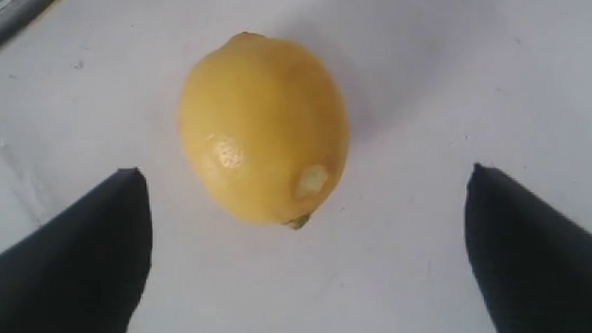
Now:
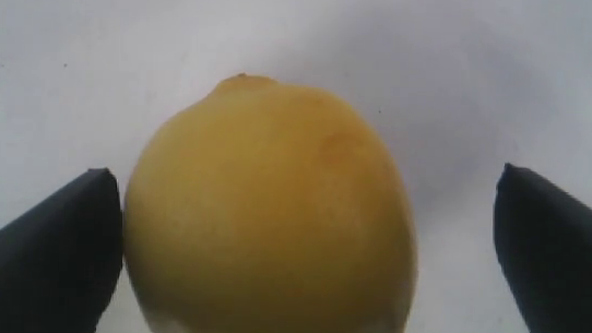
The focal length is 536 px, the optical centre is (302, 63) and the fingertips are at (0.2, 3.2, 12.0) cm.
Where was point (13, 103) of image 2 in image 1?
[99, 49]
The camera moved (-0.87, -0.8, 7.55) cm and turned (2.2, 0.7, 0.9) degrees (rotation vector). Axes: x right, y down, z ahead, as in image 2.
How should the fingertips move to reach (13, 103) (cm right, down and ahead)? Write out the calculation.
In image 1: (99, 49)
Lens distortion: small
Without the rotation = (99, 49) rotated by (-2.2, -0.7, -0.9) degrees = (91, 73)
Disparity in x = 91 - 13 = 78 px
Pixels from centre = 91 - 302 = -211 px
Depth = (focal length * move right - pixels from centre * move ahead) / disparity = (536 * (-0.87) - (-211) * 7.55) / 78 = (-466.32 - (-1593.05)) / 78 = 1126.73 / 78 = 14.4 cm
Right of the camera = (x - centre x) * depth / focal length = (13 - 302) * 14.4 / 536 = -7.8 cm
Down from the camera = (y - centre y) * depth / focal length = (103 - 63) * 14.4 / 536 = 1.1 cm
From the fingertips = (right, down, depth) - fingertips = (-7.8, 1.1, 14.4) - (0.2, 3.2, 12.0) = (-8.0, -2.1, 2.4) cm
Is that point where the fingertips would close? no
